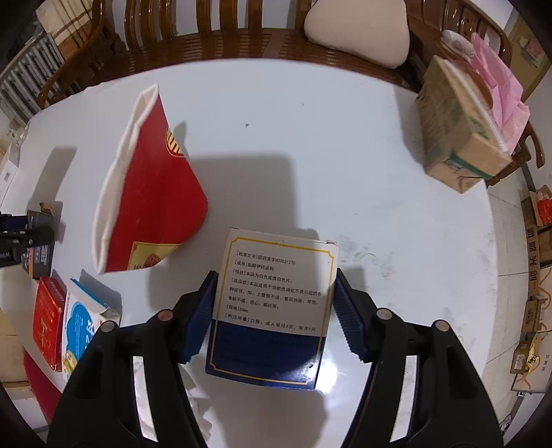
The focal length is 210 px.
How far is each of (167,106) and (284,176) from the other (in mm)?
161

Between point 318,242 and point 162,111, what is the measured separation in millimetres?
118

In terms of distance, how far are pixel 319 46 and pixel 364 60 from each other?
0.605ft

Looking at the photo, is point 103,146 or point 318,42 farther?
point 318,42

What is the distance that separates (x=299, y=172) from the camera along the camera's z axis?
160 mm

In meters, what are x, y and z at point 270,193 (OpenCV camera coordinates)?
(-0.004, -0.020, 0.153)

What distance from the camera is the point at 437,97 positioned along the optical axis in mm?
135

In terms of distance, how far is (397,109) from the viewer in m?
0.190

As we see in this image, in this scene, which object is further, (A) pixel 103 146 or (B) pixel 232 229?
(A) pixel 103 146

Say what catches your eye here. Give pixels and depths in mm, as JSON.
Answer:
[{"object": "white-and-blue medicine box", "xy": [272, 306], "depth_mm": 97}, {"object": "red paper bag", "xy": [151, 192], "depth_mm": 97}, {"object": "white table", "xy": [379, 145], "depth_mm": 171}]

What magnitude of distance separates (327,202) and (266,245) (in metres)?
0.067

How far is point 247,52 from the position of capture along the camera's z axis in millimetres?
585

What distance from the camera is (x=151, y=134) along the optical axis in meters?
0.090

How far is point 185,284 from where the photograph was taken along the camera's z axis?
0.433 ft

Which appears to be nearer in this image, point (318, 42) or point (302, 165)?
point (302, 165)

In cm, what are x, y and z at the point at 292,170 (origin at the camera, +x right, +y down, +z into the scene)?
(1.2, -3.9, 16.0)

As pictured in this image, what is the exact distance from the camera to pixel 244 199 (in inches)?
5.98

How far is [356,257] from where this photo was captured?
13.9 centimetres
